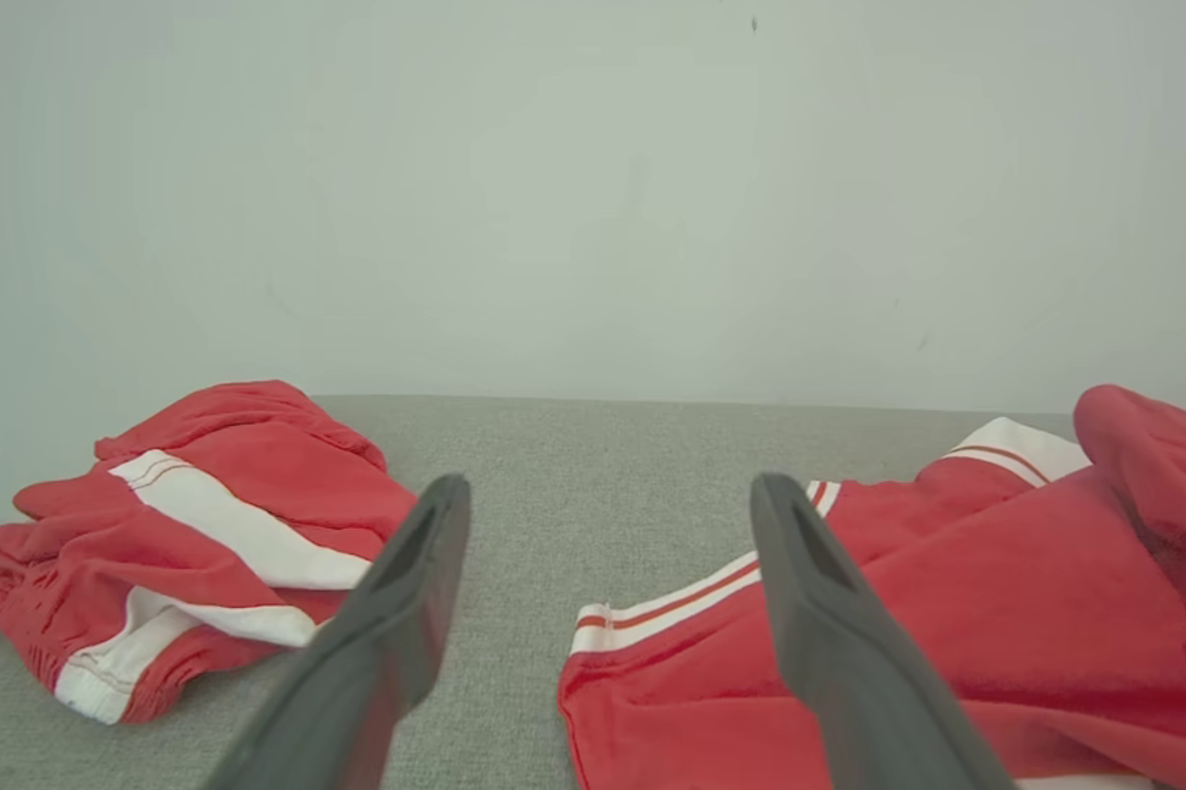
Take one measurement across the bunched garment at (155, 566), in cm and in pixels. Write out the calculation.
Physical size ≈ 16.8 cm
Edges: (12, 642), (377, 450)
Size in pixels = sqrt((377 - 12)^2 + (642 - 450)^2) = 412 px
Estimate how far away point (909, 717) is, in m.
0.07
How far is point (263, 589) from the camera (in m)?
0.23
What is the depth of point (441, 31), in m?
0.52
